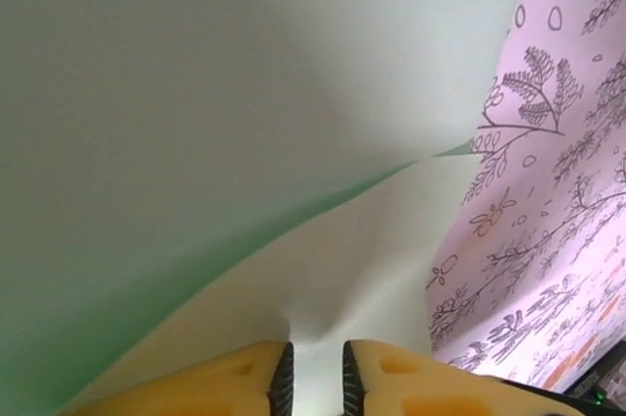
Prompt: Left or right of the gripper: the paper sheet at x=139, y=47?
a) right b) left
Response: b

